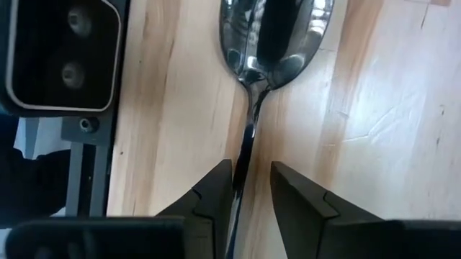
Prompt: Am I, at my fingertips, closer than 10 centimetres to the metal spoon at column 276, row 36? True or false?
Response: True.

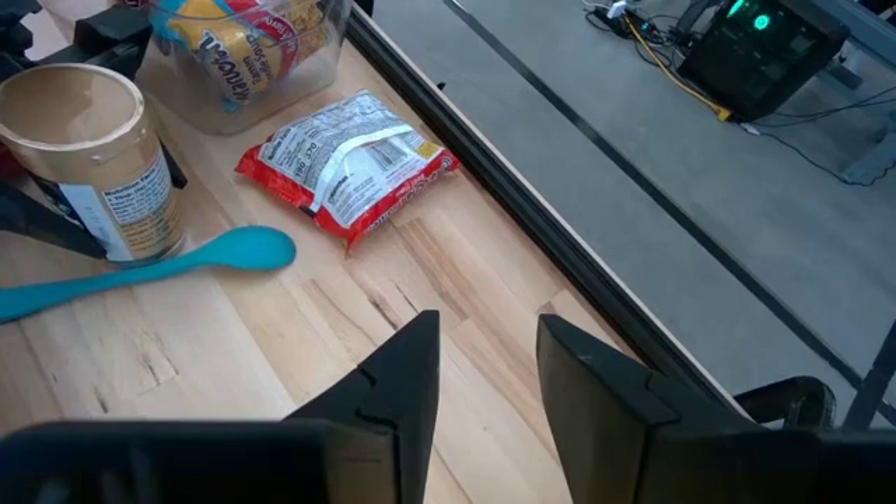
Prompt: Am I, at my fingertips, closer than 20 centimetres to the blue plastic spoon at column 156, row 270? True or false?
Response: False.

